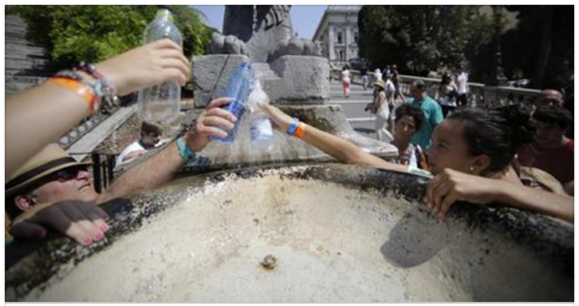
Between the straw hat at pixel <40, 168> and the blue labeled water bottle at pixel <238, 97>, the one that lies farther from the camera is the blue labeled water bottle.
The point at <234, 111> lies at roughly 1.3 metres from the camera.
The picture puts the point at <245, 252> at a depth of 1.3 metres.
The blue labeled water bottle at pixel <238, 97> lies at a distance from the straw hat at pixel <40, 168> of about 0.6 metres.
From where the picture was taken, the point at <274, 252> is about 1.3 metres away.
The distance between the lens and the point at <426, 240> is 1.2 metres.
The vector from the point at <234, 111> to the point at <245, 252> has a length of 0.4 metres.
